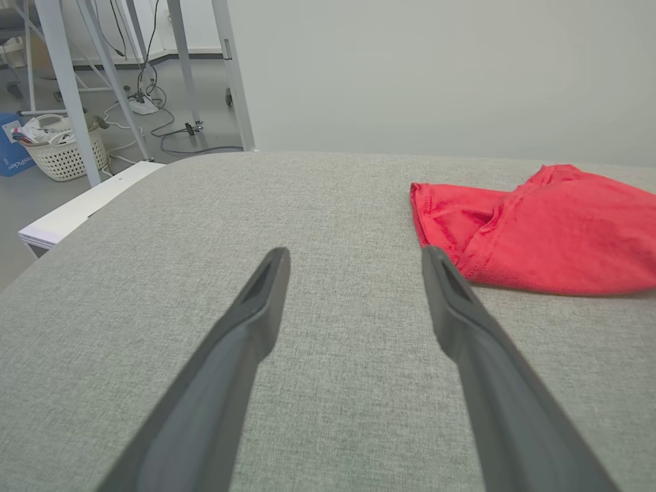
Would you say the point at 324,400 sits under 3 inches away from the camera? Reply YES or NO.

NO.

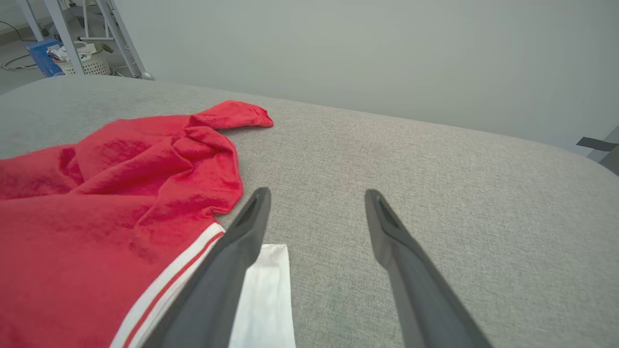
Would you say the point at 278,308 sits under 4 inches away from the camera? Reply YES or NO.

NO.

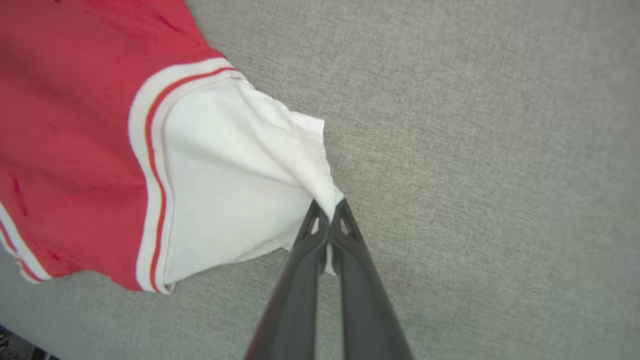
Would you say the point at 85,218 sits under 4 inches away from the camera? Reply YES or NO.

NO.

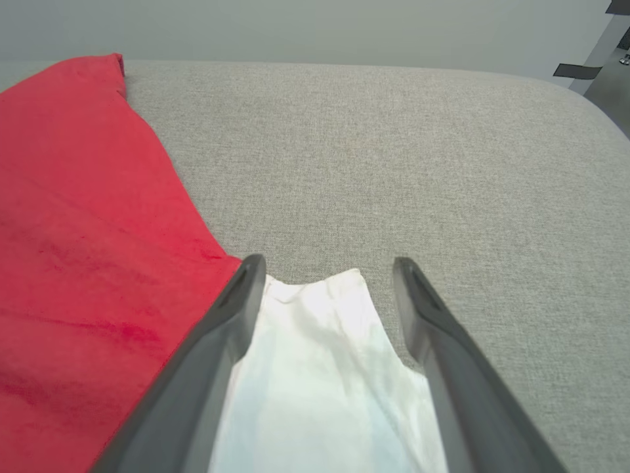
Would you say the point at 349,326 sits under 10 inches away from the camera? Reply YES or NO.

YES.

